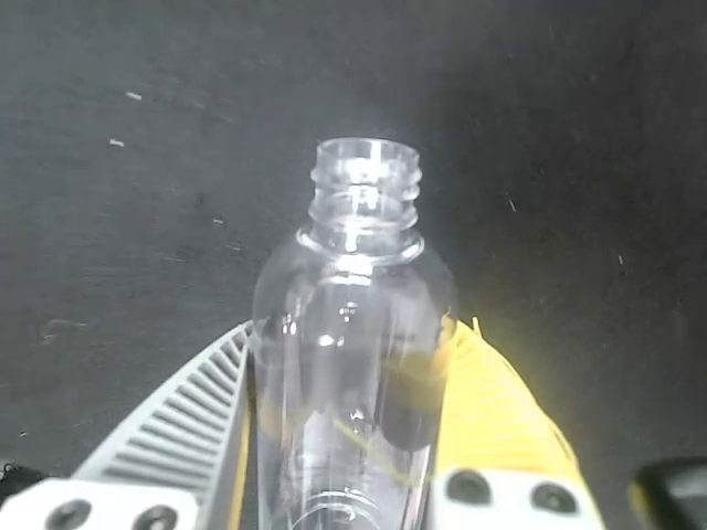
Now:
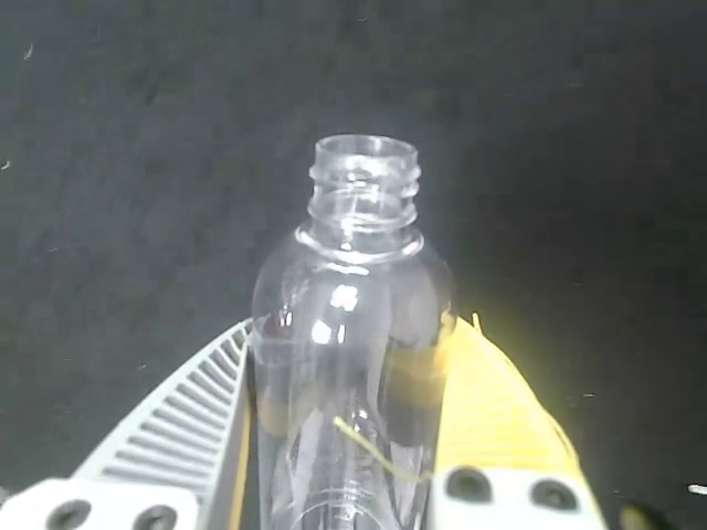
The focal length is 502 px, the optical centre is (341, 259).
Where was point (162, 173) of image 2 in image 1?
[372, 96]
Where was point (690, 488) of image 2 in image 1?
out of view
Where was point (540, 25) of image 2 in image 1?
out of view
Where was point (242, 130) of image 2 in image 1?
[510, 18]
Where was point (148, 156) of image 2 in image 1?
[350, 68]
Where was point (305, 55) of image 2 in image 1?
out of view
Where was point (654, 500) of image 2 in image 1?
out of view
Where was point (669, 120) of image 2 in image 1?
out of view
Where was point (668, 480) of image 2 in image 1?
out of view
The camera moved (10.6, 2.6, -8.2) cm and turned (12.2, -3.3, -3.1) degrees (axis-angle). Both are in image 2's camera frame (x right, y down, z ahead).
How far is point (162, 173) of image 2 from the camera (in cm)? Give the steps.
Match in image 1: (372, 96)
Lens distortion: small
With the camera's turn undone = (372, 96) rotated by (-12.2, 3.3, 3.1) degrees = (405, 210)
Parallax in x = 405 − 162 = 243 px
Pixels from centre = 405 − 341 = 64 px
Depth = (focal length × move right − pixels from centre × move ahead) ÷ parallax = (502 × 10.6 − 64 × (-8.2)) ÷ 243 = (5321.2 − (-524.8)) ÷ 243 = 5846 ÷ 243 = 24.1 cm
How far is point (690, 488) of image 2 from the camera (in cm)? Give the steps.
Match in image 1: out of view, so can't triangulate
Depth by eye ≈ 24.6 cm
